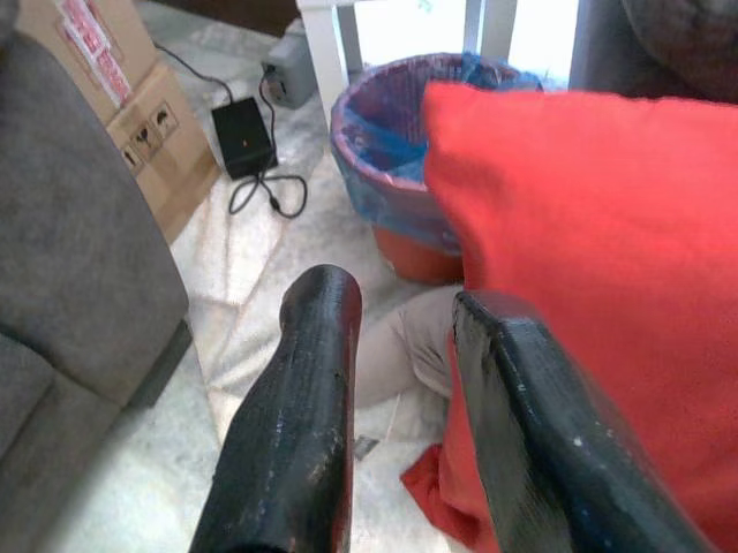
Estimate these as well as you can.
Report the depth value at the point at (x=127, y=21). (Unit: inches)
26.3 inches
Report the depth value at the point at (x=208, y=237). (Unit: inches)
32.4 inches
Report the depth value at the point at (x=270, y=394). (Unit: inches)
2.5 inches
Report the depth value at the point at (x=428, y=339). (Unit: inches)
22.1 inches
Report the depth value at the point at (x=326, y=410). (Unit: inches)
2.4 inches
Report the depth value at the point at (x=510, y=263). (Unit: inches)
9.0 inches
